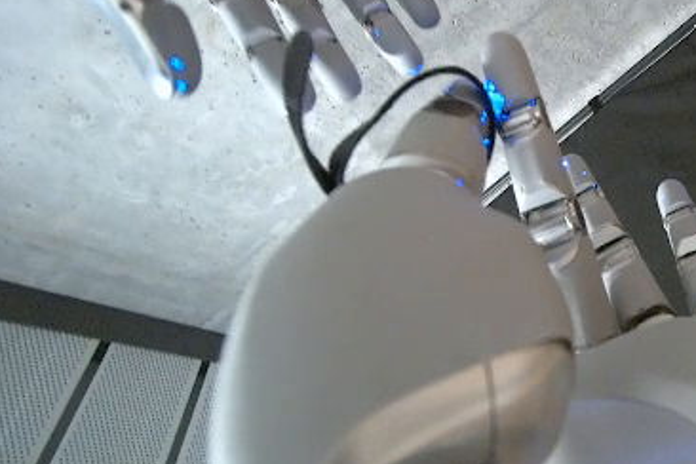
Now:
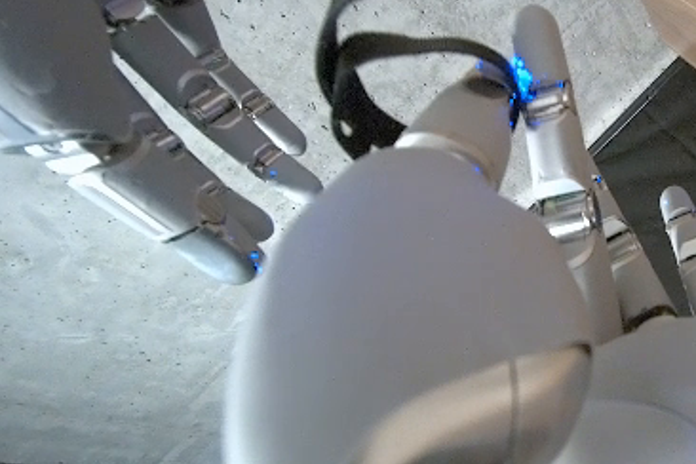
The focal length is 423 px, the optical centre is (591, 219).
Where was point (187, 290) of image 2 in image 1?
[229, 166]
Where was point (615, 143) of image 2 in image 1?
[651, 73]
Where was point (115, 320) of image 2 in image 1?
[167, 185]
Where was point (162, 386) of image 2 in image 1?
[210, 253]
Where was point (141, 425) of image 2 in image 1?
[193, 284]
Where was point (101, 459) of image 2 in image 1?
[160, 309]
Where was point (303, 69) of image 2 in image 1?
out of view
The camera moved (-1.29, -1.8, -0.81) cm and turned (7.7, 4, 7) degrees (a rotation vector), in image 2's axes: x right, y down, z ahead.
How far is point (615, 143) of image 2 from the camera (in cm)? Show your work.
In image 1: (651, 73)
Lens distortion: small, but non-square pixels can throw off triangulation
Depth: about 86.0 cm
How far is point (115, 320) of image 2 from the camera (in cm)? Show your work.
In image 1: (167, 185)
Lens distortion: small, but non-square pixels can throw off triangulation
Depth: about 77.6 cm
